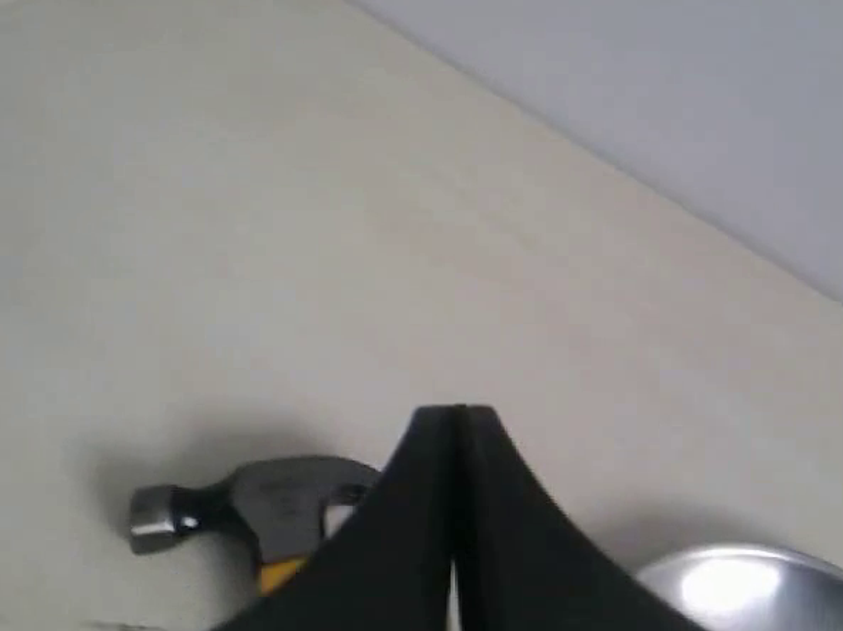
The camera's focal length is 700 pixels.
[request] What's the left/right, up/down, in/out move that gets the jaws onto the hammer? Answer in a sentence.
[reply] The hammer is 6.5 centimetres left, 9.4 centimetres down and 10.5 centimetres forward.
